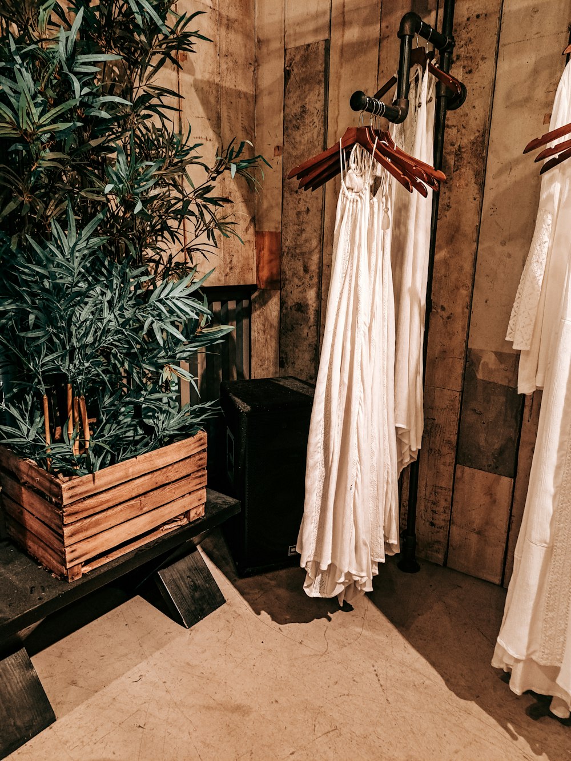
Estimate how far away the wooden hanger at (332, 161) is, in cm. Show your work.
Edges: (287, 176), (394, 143)
Actual span ~ 32.2 cm
Span in pixels = sqrt((394 - 287)**2 + (176 - 143)**2) = 112 px
Focal length ~ 530 px
Depth = focal length * actual span / span in pixels = 530 * 32.2 / 112 = 152.4 cm
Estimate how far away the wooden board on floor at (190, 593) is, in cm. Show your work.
Edges: (173, 563), (204, 618)
Actual span ~ 22.9 cm
Span in pixels = sqrt((204 - 173)**2 + (618 - 563)**2) = 63 px
Depth = focal length * actual span / span in pixels = 530 * 22.9 / 63 = 192.7 cm
